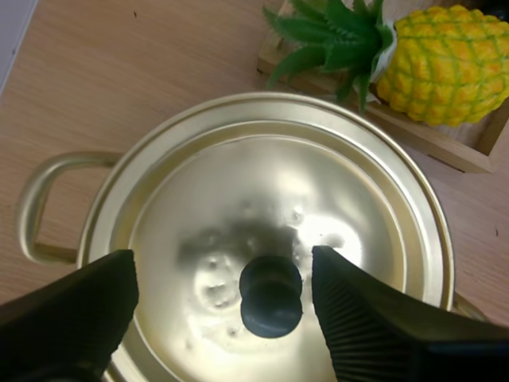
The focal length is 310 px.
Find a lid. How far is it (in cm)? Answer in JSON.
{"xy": [246, 177], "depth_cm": 14.2}
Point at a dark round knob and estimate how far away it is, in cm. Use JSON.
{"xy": [271, 282], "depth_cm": 11.8}
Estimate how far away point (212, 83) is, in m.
0.204
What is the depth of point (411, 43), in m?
0.145
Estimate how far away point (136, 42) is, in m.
0.201
